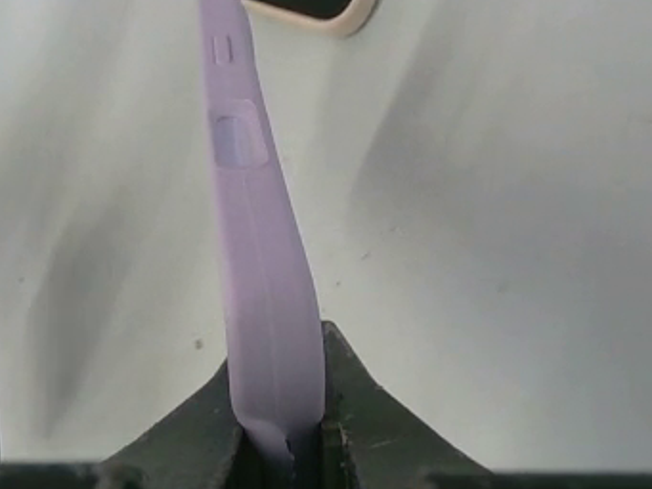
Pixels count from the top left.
please estimate depth for the spot at pixel (129,94)
I need it in inches. No need to be exact. About 15 inches.
Estimate depth: the spot at pixel (415,169). I need it in inches. No need to be exact. About 11 inches from the camera.
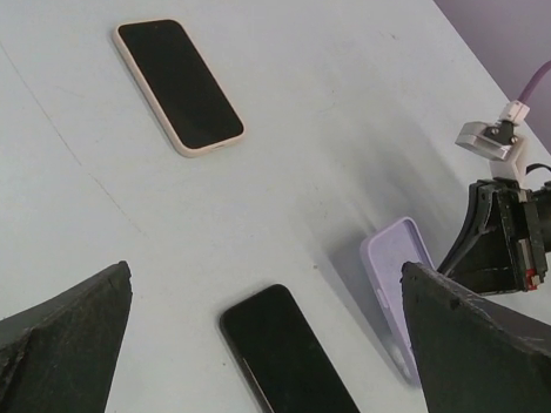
please estimate depth for the spot at pixel (1,191)
I need it in inches. No need to be exact. About 13 inches.
Estimate depth: the spot at pixel (122,0). I need it in inches. No need to be exact. About 18 inches from the camera.
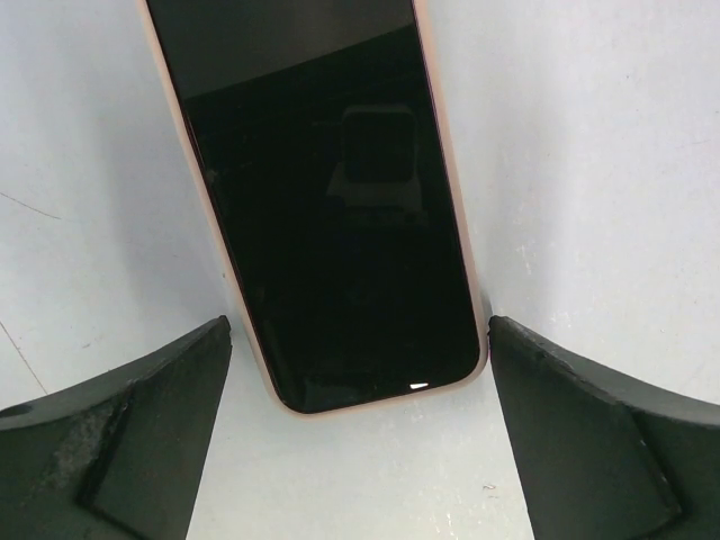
please estimate depth for the spot at pixel (354,423)
I need it in inches. No need to be exact. About 6 inches.
Estimate depth: the spot at pixel (19,370). I need it in inches. No need to be exact. About 6 inches from the camera.
